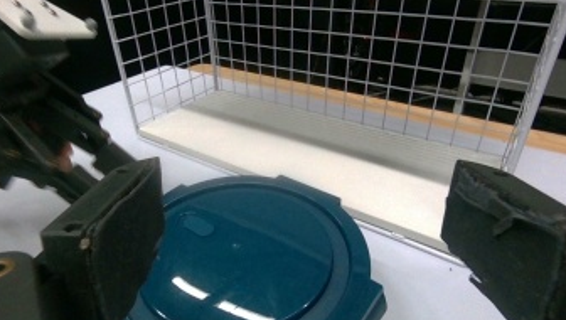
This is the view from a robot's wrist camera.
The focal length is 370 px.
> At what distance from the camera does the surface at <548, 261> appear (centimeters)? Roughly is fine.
The camera is separated from the surface at <548, 261> by 7 centimeters.
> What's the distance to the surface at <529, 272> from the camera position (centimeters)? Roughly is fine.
In this image, the depth of the surface at <529, 272> is roughly 7 centimeters.
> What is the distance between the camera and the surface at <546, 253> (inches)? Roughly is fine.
The surface at <546, 253> sits 3 inches from the camera.
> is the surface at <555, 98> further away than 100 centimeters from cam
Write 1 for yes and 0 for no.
1
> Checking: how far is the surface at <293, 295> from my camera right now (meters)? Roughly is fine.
The estimated depth of the surface at <293, 295> from the camera is 0.18 meters.
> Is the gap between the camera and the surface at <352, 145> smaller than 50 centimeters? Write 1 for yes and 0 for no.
1
